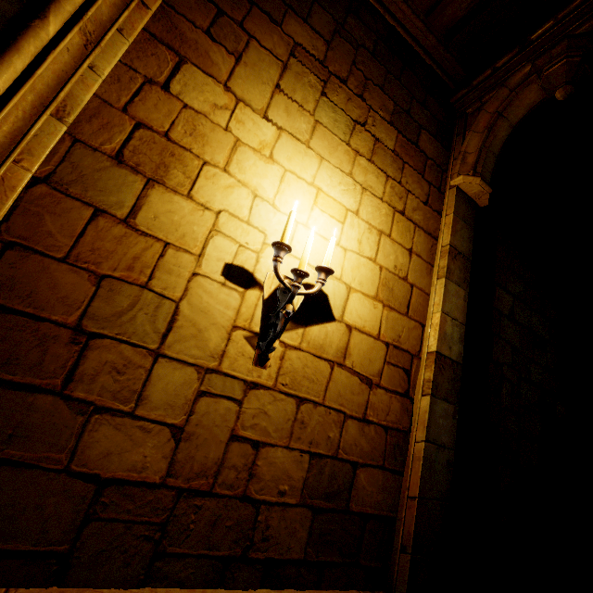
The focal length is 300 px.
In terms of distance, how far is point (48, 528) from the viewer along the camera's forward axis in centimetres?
127

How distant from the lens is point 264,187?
207cm

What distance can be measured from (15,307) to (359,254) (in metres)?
2.10

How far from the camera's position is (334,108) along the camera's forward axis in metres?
2.56

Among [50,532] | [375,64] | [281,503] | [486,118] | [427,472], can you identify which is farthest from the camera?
[486,118]

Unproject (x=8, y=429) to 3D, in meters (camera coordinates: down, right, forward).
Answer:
(0.57, -1.23, 1.26)

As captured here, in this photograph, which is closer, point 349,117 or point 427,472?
point 427,472

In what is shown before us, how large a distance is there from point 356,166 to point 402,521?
9.07 feet

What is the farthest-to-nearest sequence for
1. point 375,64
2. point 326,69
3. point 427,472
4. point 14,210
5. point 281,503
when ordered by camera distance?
point 375,64
point 326,69
point 427,472
point 281,503
point 14,210

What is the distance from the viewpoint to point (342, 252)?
2314 mm

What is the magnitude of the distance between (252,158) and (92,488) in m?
2.07

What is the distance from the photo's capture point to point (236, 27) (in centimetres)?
220

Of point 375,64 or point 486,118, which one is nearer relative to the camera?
point 375,64

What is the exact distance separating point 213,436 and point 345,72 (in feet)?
10.3

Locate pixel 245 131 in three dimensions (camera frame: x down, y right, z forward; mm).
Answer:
(-1158, -360, 2076)

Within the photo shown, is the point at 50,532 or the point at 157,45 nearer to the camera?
the point at 50,532

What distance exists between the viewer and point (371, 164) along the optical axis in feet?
8.78

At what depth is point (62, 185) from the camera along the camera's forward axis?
4.91 ft

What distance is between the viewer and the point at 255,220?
1994mm

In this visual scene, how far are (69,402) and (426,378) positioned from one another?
2391mm

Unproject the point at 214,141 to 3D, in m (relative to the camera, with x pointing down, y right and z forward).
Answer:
(-1.02, -0.54, 1.95)

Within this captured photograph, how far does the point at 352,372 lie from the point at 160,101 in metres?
2.17

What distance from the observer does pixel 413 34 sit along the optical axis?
10.9ft
